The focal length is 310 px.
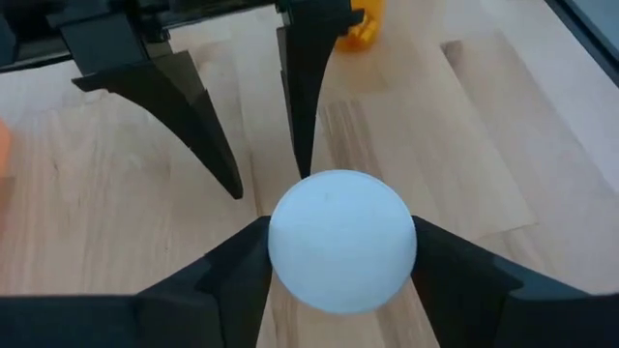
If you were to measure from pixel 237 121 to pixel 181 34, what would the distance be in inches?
3.73

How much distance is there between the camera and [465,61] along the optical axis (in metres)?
0.20

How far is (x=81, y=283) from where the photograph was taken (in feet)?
0.51

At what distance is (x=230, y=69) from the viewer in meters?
0.21

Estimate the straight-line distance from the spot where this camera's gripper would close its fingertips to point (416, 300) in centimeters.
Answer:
6.3

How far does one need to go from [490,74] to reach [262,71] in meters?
0.15

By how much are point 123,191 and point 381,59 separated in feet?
0.59

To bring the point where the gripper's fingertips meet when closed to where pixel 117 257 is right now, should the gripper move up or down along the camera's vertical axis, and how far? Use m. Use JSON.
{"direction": "down", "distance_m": 0.023}

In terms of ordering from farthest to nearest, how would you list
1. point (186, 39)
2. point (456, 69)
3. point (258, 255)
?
point (186, 39), point (456, 69), point (258, 255)

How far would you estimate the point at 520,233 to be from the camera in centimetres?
15.3

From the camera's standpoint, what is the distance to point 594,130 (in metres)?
0.18

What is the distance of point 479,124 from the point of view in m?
0.18

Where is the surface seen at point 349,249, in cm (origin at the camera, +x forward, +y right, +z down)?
(9.1, 1.1, 2.1)

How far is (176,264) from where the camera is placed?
6.18 inches

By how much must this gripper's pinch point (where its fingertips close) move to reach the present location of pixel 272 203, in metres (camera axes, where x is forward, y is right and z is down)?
(0.059, -0.031, -0.005)

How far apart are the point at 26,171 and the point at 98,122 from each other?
48 mm

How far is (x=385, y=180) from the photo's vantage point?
0.17 m

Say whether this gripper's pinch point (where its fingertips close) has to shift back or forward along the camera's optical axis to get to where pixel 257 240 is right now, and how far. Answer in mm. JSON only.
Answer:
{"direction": "back", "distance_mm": 23}

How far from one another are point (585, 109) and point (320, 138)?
0.16m

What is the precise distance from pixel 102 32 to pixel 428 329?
0.17 meters

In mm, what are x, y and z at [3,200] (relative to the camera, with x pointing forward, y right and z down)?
(178, -177, 14)

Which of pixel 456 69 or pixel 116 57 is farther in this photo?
pixel 456 69

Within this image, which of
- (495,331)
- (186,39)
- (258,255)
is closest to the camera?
(495,331)

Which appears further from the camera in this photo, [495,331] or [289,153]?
[289,153]

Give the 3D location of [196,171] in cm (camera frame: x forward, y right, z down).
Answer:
(17.9, -6.6, -0.3)

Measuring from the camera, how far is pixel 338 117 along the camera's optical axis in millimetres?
190
